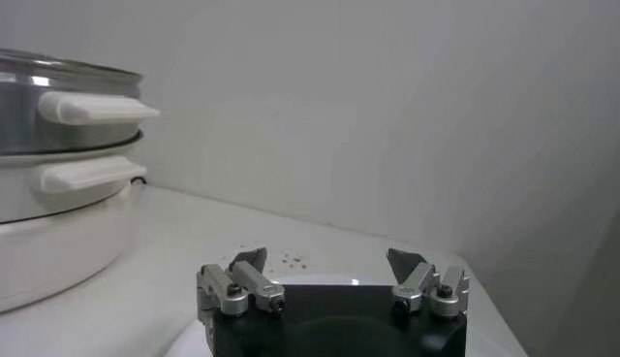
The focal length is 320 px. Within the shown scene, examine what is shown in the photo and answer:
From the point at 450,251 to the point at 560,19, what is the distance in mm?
398

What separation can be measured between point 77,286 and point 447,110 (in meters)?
0.55

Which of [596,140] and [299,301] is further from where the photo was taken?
[596,140]

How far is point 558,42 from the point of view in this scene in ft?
1.54

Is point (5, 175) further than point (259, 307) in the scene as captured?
Yes

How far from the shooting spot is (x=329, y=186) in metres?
0.58

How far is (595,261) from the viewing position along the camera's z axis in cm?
53.5

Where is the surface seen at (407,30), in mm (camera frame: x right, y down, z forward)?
(149, -237, 501)

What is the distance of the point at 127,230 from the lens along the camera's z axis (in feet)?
1.28

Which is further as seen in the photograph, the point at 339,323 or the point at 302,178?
the point at 302,178

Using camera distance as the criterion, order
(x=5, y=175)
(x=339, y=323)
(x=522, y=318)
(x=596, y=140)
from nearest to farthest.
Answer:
(x=339, y=323) < (x=5, y=175) < (x=596, y=140) < (x=522, y=318)

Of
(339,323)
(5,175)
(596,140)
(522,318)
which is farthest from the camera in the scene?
(522,318)

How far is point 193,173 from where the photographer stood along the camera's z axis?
0.63m

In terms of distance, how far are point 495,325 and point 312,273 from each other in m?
0.24

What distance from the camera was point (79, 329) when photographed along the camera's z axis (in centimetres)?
28.4

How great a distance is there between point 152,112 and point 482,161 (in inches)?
19.40

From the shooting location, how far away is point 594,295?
54.9 centimetres

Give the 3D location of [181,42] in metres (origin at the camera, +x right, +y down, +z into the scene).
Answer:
(-0.239, -0.249, 0.572)

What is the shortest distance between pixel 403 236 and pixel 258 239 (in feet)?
0.87

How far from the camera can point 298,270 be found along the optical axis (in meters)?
0.44

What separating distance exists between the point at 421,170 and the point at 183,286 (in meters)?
0.41

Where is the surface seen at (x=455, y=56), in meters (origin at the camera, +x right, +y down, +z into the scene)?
(0.224, -0.194, 0.498)

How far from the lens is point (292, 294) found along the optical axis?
0.529 feet
